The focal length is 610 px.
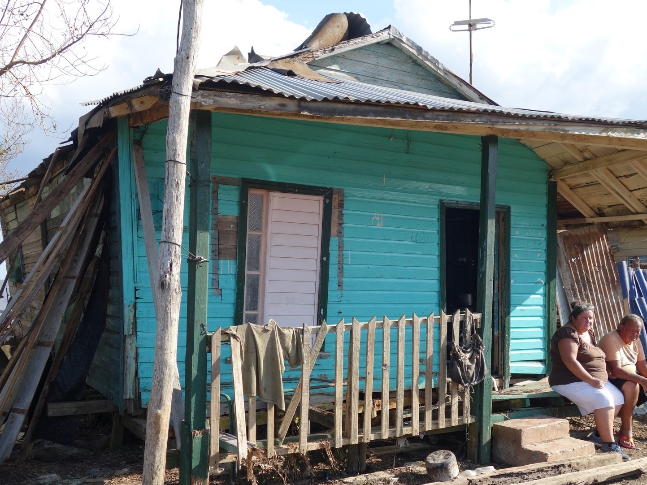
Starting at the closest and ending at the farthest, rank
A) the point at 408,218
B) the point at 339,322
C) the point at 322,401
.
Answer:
1. the point at 339,322
2. the point at 322,401
3. the point at 408,218

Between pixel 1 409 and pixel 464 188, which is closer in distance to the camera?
pixel 1 409

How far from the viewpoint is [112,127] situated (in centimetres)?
597

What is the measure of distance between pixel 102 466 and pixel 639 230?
1555 centimetres

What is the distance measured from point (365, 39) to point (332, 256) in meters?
4.08

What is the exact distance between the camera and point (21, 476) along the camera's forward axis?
5615 mm

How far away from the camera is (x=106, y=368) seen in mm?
6683

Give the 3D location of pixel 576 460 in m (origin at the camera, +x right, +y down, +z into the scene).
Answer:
(2.34, 2.01, 5.56)

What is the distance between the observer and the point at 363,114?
5.08 m

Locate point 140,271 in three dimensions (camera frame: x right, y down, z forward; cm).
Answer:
(-173, 27, 586)

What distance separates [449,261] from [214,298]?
4.49m

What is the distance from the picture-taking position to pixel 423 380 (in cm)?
741

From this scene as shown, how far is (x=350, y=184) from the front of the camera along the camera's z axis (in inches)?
275

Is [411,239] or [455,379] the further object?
[411,239]

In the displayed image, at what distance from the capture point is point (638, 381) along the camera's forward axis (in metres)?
6.24

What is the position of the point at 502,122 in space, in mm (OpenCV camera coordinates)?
(1714, -1146, 5790)

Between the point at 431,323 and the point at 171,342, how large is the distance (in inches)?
98.2

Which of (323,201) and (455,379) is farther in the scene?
(323,201)

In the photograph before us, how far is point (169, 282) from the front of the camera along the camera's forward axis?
415cm

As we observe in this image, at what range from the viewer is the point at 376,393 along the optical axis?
6993mm

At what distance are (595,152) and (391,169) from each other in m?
2.77

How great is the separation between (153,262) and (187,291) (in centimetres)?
43

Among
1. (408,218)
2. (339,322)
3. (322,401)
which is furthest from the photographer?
(408,218)
